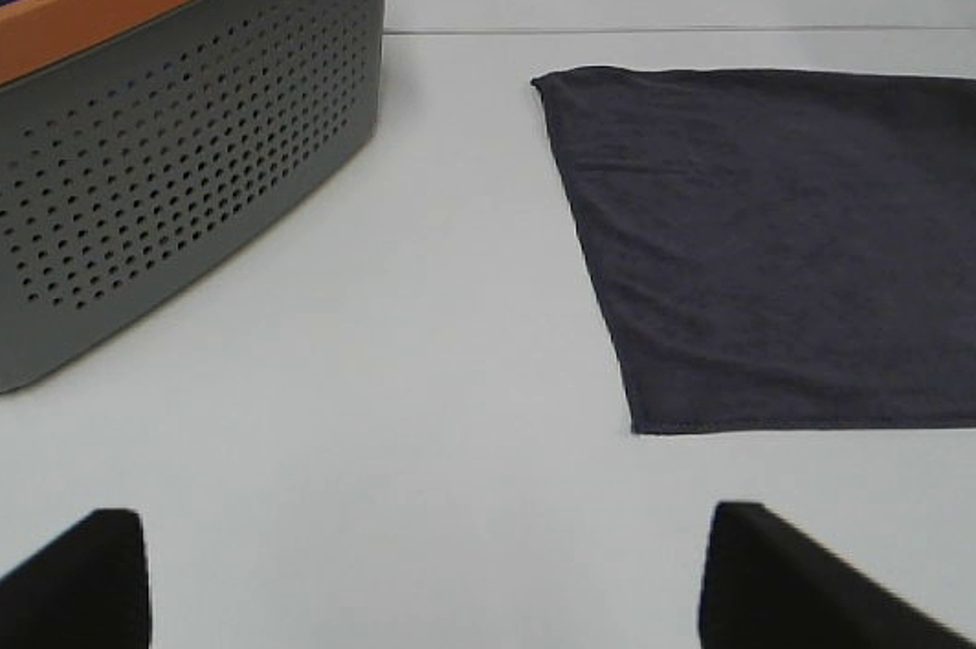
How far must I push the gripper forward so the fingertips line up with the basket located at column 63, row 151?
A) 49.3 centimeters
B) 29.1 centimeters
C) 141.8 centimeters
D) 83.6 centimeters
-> B) 29.1 centimeters
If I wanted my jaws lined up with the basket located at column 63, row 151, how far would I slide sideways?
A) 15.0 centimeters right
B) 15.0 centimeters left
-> B) 15.0 centimeters left
